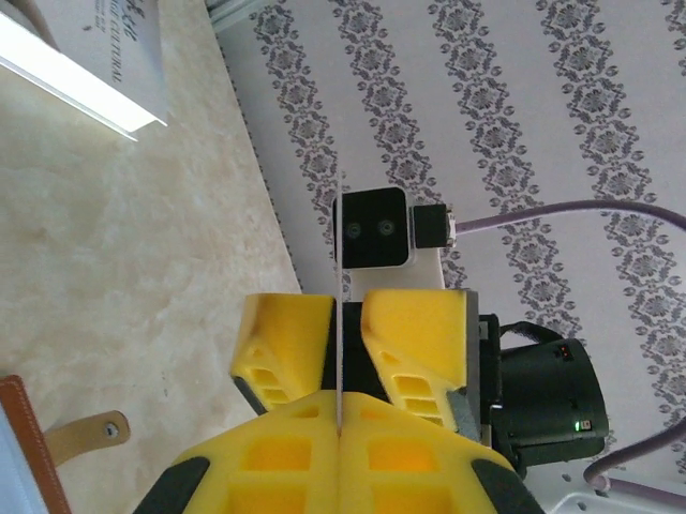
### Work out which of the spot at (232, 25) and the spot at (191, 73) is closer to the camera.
spot at (191, 73)

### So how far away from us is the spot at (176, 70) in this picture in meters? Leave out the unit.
0.506

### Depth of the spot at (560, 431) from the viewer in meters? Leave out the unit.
0.230

